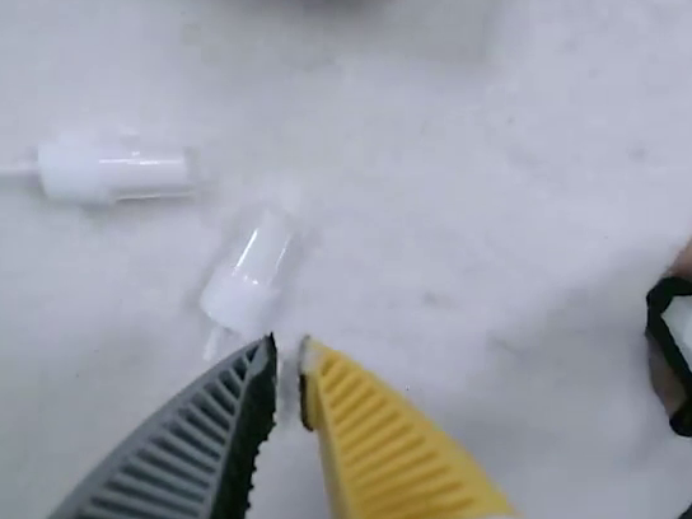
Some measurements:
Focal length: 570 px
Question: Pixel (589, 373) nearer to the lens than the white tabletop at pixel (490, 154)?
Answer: no

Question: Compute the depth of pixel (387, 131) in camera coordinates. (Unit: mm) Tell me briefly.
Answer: The distance between the lens and pixel (387, 131) is 196 mm.

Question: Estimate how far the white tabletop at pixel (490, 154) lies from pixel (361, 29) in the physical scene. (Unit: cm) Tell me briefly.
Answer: A string stretched from pixel (361, 29) to the white tabletop at pixel (490, 154) would measure 6.2 cm.

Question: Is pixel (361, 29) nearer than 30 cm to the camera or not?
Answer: yes

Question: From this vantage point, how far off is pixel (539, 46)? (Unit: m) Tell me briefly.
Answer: Pixel (539, 46) sits 0.194 m from the camera.

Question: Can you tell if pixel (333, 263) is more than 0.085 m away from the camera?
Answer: yes

